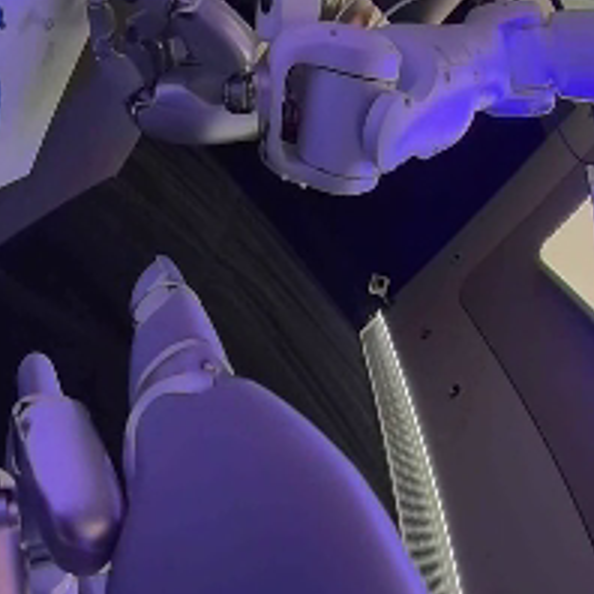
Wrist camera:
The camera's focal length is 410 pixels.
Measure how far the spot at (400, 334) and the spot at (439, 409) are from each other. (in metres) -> ~0.7 m.
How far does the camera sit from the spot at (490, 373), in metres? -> ~2.3 m.
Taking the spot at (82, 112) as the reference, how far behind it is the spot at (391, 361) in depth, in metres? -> ~2.4 m.
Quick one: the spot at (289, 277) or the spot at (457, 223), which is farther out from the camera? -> The spot at (457, 223).
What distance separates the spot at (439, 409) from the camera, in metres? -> ~2.4 m.
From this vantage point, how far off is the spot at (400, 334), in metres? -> ~3.0 m.
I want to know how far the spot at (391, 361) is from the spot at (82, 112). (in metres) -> ~2.6 m.
